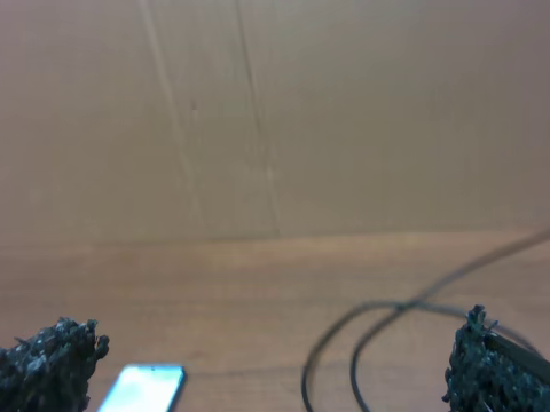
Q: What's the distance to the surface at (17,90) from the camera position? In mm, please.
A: 639 mm from the camera.
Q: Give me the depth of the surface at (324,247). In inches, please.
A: Roughly 22.9 in from the viewpoint.
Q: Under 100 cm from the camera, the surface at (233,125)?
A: yes
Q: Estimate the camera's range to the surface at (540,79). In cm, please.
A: It's about 45.3 cm away.
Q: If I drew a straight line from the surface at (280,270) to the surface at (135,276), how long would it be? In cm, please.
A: That's roughly 24.4 cm.
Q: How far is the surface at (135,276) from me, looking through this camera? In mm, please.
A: Approximately 609 mm.
